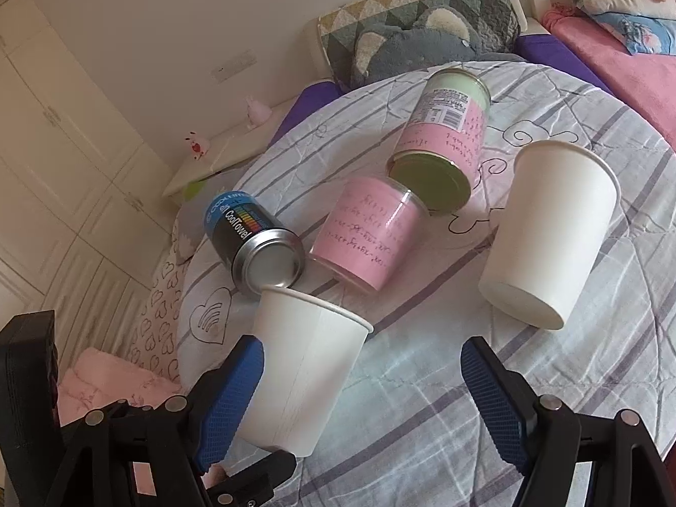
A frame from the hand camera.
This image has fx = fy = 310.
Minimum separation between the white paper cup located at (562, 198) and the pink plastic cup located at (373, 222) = 2.3 inches
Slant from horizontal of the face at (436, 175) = 88°
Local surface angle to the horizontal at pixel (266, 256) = 90°
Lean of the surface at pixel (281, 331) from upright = 63°
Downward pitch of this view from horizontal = 43°
